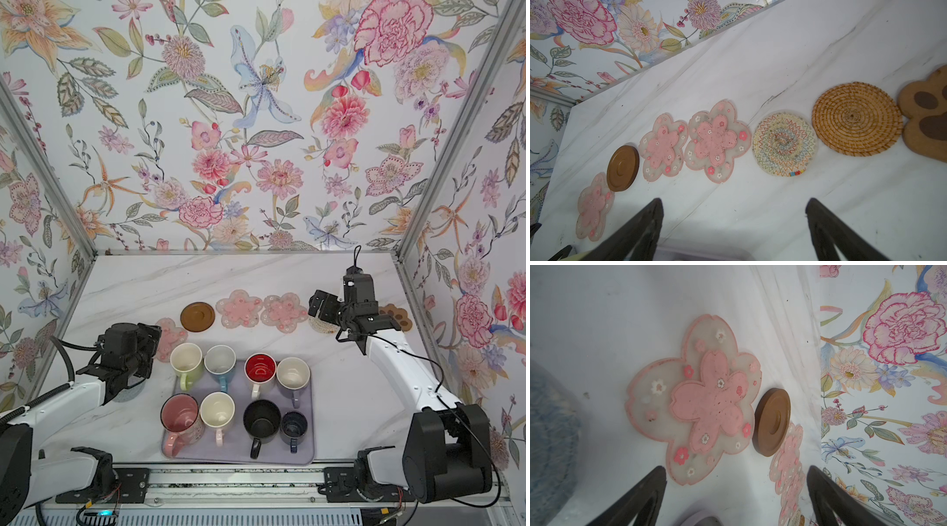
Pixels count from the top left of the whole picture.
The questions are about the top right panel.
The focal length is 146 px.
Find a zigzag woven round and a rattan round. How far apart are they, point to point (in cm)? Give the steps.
Zigzag woven round: at (785, 145), depth ≈ 24.4 cm
Rattan round: at (855, 118), depth ≈ 21.5 cm
Offset in the image plane ≈ 10.3 cm
Depth offset = 24.4 − 21.5 = 2.9 cm
Straight-line distance = √(offset in the image plane² + depth offset²) = √(10.3² + 2.9²) = 10.7 cm
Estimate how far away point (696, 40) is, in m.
0.450
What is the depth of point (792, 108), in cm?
25.9
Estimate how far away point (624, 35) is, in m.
0.425
